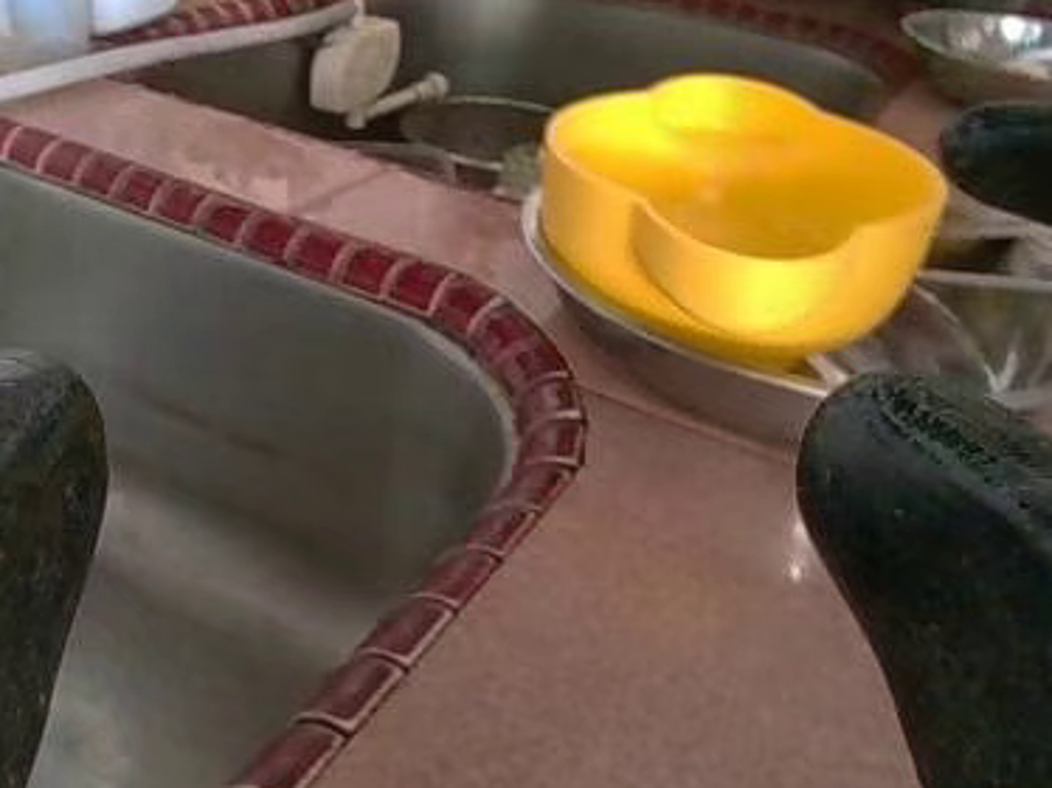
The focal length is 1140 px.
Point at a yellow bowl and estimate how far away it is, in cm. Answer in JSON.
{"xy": [755, 223], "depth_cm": 35.1}
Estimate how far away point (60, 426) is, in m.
0.093
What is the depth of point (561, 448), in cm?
28.9
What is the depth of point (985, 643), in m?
0.074
